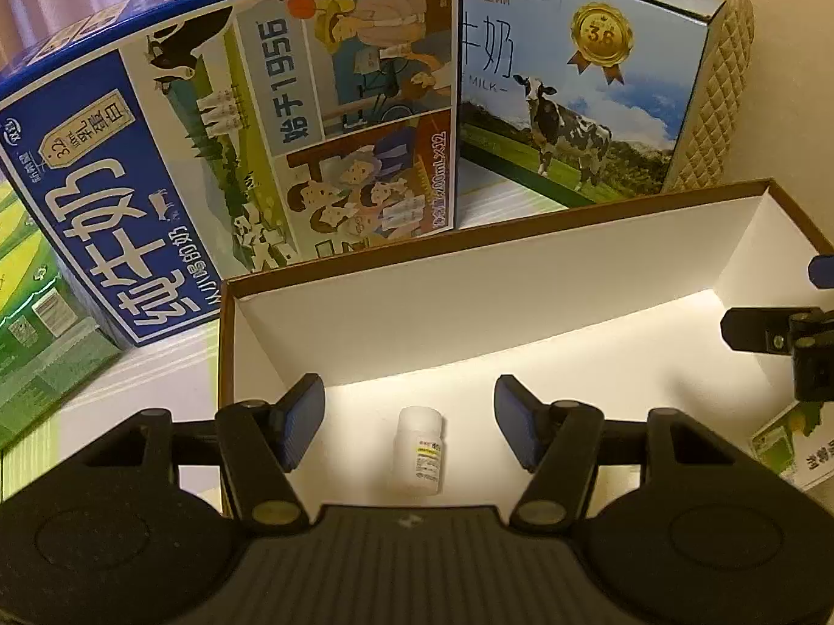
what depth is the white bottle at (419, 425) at 0.243 meters.
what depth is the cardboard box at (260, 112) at 0.228 meters.
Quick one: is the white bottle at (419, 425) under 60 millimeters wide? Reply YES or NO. YES.
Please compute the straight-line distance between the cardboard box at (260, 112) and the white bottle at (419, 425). 0.193 meters.
